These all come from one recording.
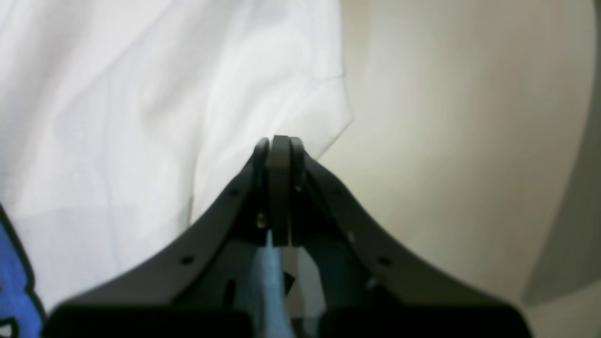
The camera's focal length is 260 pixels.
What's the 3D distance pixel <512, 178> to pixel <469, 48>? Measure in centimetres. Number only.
6.9
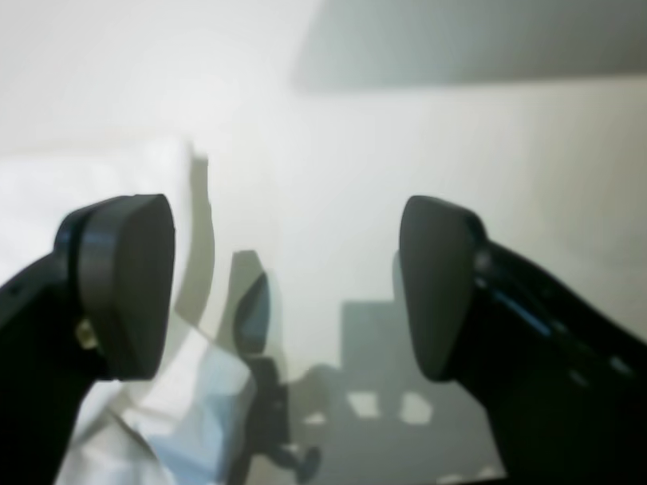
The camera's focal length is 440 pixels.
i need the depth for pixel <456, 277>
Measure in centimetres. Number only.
7.9
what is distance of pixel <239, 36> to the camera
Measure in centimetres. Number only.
19.3
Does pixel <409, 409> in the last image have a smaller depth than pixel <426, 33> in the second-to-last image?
no
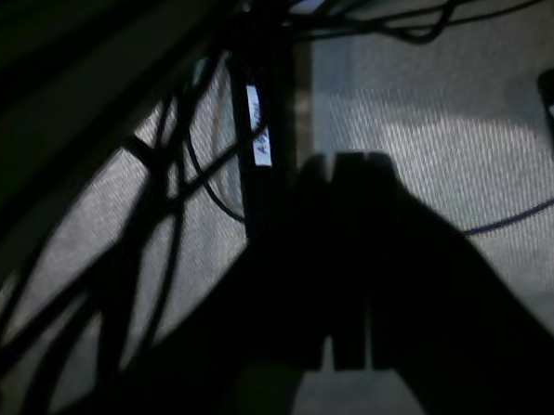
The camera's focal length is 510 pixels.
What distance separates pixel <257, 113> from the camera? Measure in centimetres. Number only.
60.2
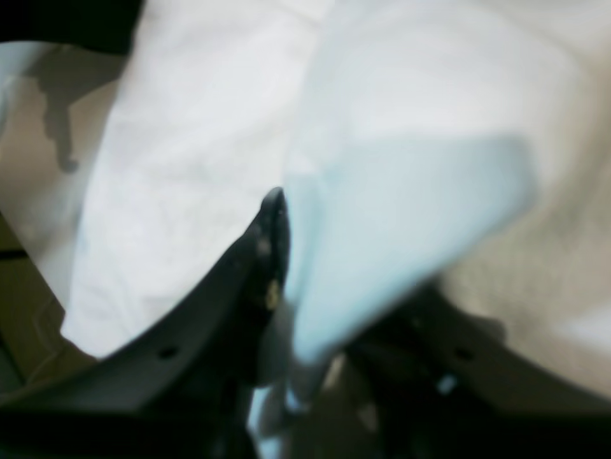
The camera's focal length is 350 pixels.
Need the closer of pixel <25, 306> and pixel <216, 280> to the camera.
pixel <216, 280>
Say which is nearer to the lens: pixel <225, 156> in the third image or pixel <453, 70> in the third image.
pixel <453, 70> in the third image
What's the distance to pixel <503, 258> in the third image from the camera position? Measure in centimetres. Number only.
66.4
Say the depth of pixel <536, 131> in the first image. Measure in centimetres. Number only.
12.9
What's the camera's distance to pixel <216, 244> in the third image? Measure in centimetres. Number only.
74.8
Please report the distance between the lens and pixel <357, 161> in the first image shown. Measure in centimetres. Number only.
12.5
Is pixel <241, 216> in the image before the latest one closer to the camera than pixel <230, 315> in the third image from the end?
no
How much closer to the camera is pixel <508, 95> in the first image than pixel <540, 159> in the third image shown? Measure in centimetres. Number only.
45.4
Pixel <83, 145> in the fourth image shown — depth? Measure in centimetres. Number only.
21.7
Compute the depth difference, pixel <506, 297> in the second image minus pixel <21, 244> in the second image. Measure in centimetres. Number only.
-11.4
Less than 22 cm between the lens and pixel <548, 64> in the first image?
yes
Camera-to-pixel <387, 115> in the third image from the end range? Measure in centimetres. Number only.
19.4
